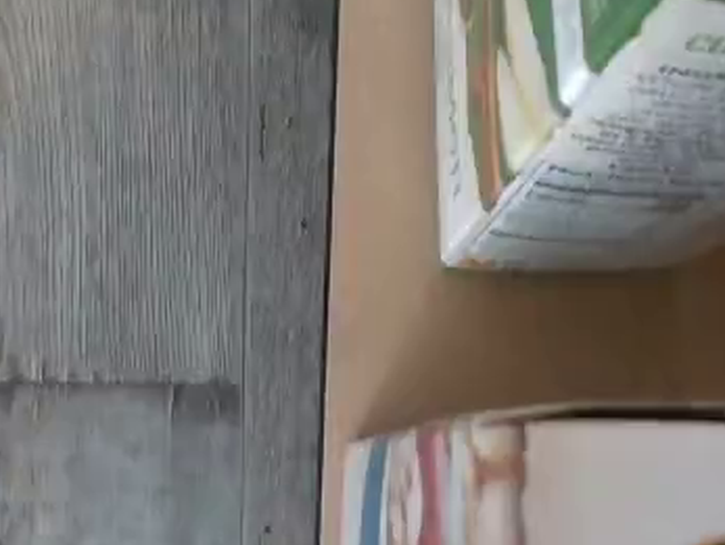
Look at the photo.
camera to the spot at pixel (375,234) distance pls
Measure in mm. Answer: around 338 millimetres
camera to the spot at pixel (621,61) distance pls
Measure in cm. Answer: around 16.2 centimetres
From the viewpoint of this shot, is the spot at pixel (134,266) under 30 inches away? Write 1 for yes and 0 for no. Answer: 1
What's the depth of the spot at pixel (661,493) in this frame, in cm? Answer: around 12.7 centimetres
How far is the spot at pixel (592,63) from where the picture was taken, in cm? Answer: around 16.8 centimetres
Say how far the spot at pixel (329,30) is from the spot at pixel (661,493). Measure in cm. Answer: around 32.4 centimetres
